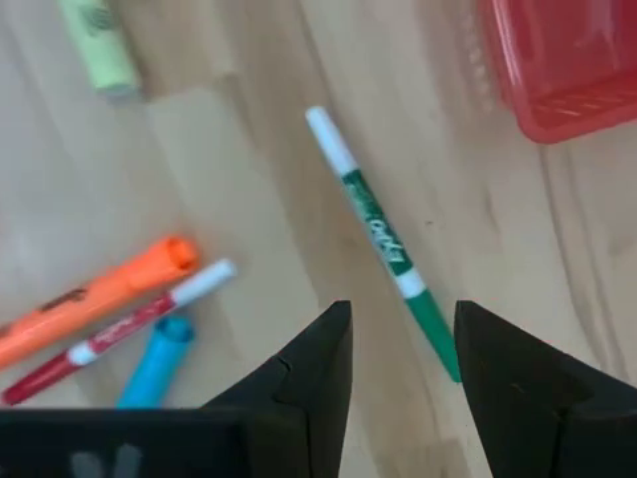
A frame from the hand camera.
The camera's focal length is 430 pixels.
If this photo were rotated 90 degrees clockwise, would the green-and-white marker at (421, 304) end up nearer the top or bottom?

bottom

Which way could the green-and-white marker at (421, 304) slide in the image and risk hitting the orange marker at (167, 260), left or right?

left

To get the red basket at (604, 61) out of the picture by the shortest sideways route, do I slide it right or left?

right

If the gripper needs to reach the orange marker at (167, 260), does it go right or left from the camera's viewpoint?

left

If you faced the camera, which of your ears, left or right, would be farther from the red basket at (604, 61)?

right

